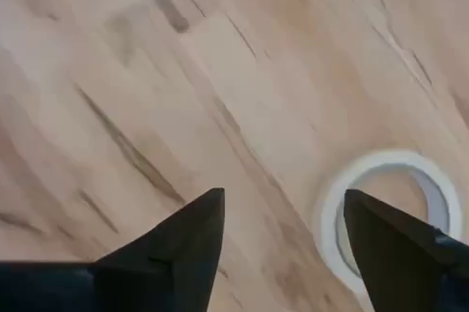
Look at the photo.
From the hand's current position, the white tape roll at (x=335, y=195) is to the right.
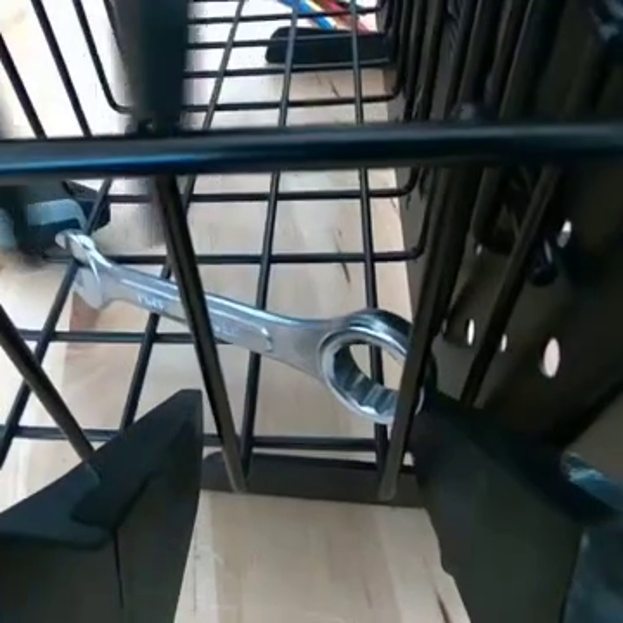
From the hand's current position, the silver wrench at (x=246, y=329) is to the left.
